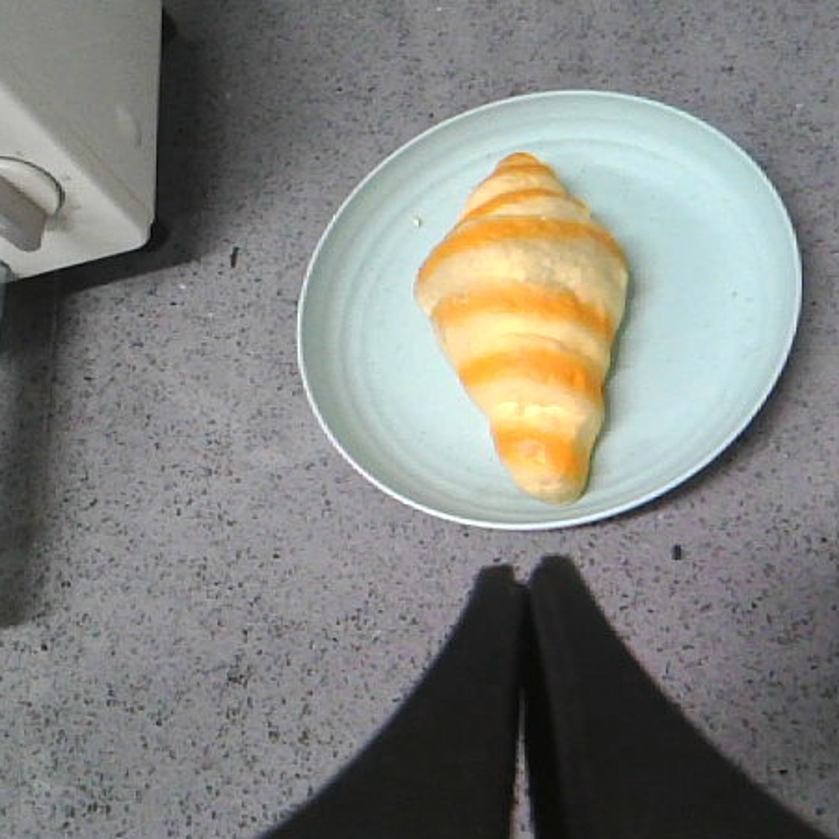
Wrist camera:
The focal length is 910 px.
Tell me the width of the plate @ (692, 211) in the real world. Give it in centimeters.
The real-world width of the plate @ (692, 211) is close to 19.8 cm.

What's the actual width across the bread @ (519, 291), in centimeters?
A gripper closing on the bread @ (519, 291) needs an opening of about 7.3 cm.

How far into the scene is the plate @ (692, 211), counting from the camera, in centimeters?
The plate @ (692, 211) appears at a camera distance of 38.3 cm.

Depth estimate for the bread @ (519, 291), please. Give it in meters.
From where the picture was taken, the bread @ (519, 291) is about 0.332 m away.

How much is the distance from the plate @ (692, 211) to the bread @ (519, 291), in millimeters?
Going straight from the plate @ (692, 211) to the bread @ (519, 291) covers 96 mm.

